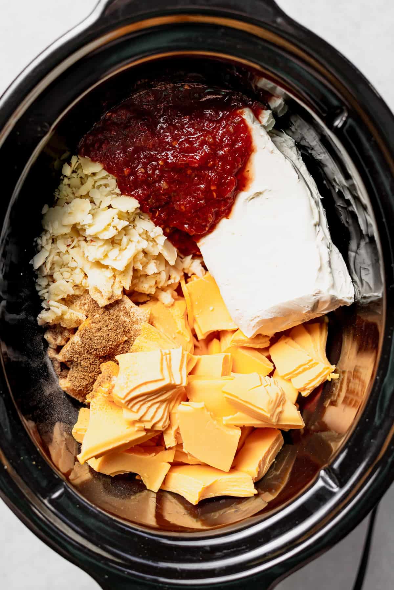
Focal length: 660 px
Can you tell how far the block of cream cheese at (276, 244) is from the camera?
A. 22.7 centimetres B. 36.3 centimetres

B.

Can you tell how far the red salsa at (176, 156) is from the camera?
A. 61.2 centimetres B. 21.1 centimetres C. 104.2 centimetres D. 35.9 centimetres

D.

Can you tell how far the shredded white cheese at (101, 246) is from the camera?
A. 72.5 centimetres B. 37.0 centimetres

B.

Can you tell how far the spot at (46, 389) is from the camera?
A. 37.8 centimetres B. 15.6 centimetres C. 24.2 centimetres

A.

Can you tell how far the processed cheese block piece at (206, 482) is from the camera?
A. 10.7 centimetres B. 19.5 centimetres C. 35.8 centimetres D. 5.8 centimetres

C.

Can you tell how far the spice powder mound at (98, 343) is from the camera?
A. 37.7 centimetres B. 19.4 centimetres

A.

